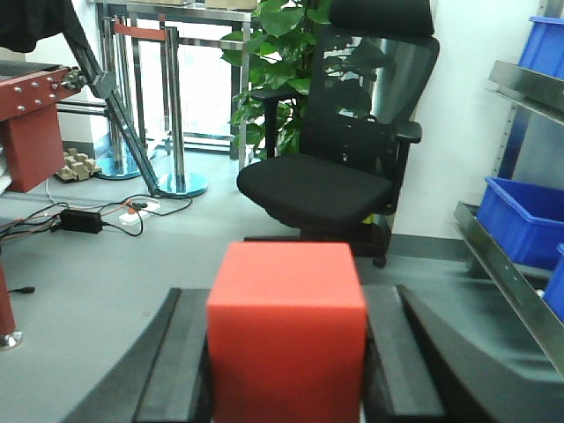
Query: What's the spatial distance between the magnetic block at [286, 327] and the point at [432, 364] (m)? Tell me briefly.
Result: roughly 0.026 m
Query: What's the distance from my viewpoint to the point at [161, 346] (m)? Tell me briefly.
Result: 0.081 m.
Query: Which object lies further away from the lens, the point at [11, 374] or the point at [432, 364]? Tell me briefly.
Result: The point at [11, 374] is more distant.
